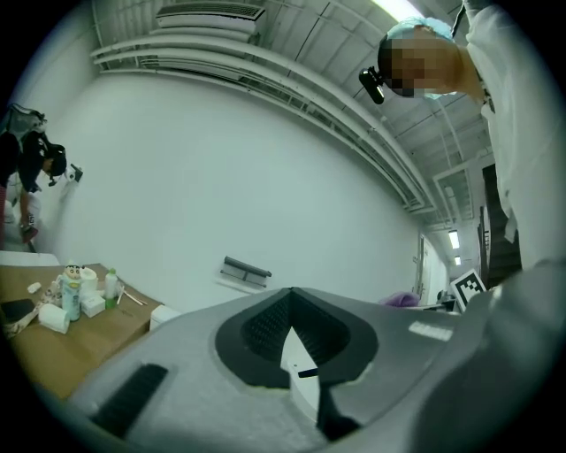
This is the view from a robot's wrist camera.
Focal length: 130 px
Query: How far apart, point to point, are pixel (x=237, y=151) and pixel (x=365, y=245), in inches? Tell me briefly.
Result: The distance of pixel (x=237, y=151) from pixel (x=365, y=245) is about 58.1 in.
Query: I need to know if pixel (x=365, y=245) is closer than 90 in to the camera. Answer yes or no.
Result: Yes
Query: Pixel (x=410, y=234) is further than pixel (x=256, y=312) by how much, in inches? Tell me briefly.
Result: The depth of pixel (x=410, y=234) exceeds that of pixel (x=256, y=312) by 69.3 in.
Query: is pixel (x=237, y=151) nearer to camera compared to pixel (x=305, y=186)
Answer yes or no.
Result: Yes
